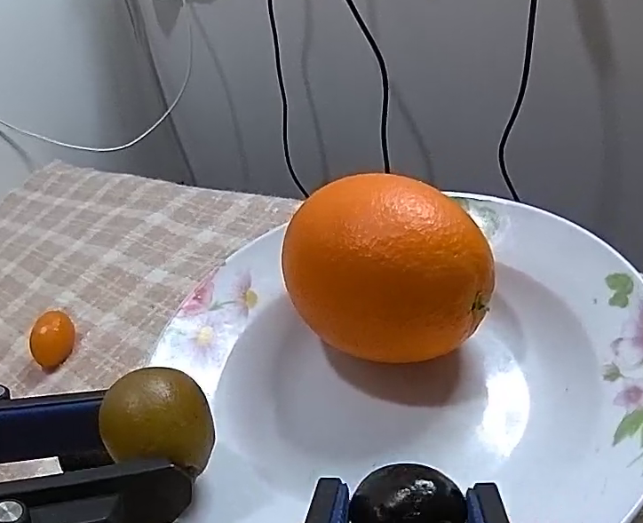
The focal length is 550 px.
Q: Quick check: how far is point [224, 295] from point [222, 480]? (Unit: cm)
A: 8.0
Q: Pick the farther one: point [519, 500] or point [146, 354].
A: point [146, 354]
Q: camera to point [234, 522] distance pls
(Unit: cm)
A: 14.0
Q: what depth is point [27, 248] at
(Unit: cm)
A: 37.0
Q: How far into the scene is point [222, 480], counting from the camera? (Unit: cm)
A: 15.6
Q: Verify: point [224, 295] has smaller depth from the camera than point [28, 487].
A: No.
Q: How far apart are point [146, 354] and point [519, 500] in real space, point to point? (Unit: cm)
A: 17.8
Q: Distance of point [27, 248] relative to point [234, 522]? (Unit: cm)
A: 31.5
